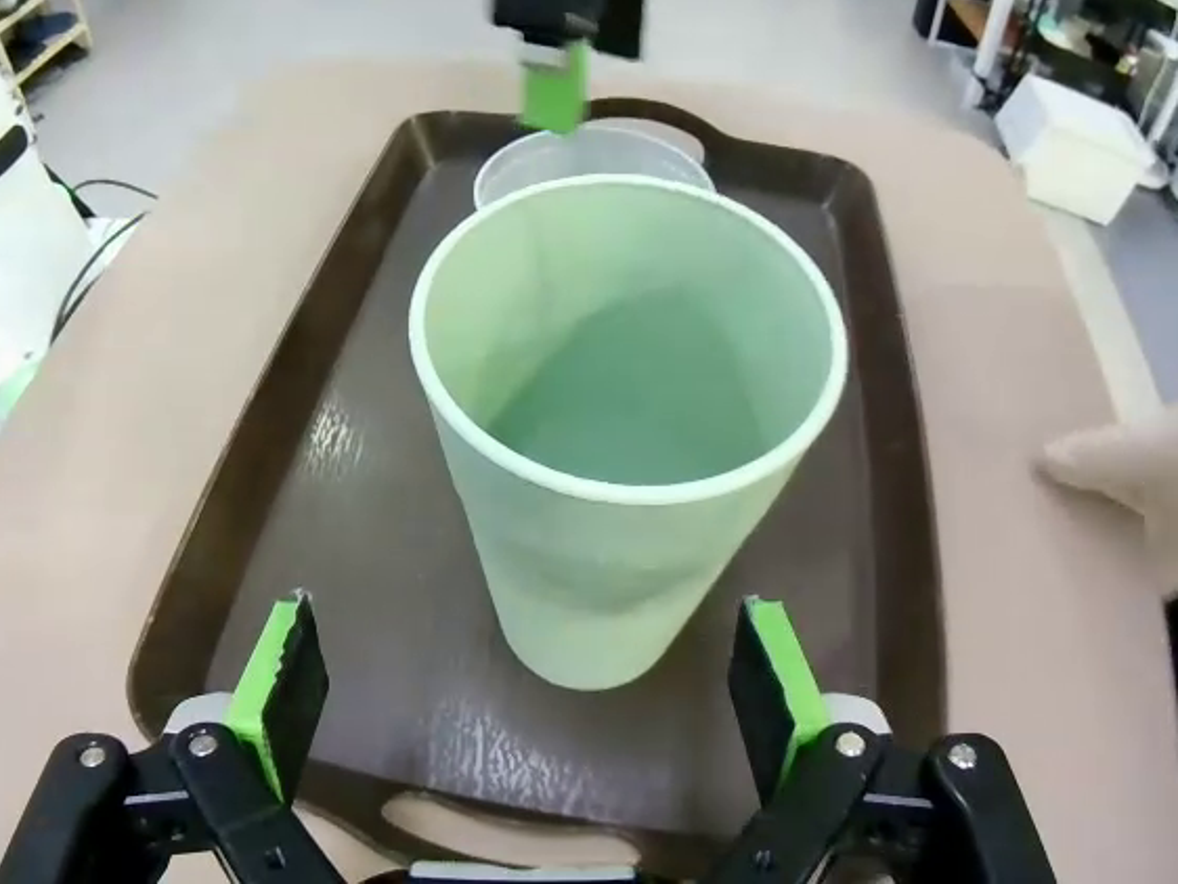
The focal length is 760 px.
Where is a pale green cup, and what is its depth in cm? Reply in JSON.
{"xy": [629, 348], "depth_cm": 21.0}
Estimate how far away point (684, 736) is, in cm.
24.2
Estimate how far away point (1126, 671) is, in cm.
24.2
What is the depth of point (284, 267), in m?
0.405
